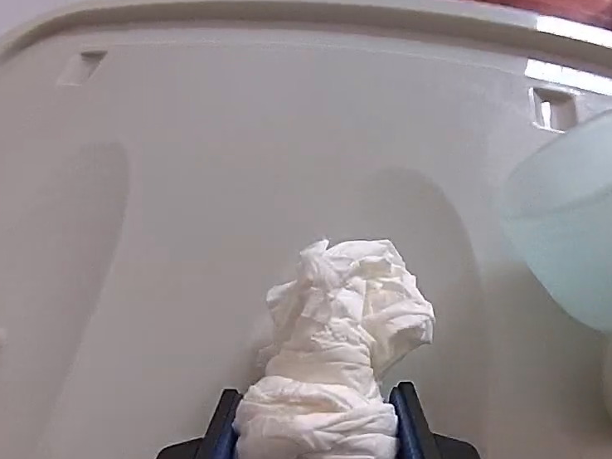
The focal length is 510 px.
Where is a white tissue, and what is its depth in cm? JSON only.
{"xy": [316, 428], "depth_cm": 9.2}
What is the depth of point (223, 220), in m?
0.16
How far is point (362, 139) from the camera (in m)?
0.18
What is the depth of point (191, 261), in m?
0.15
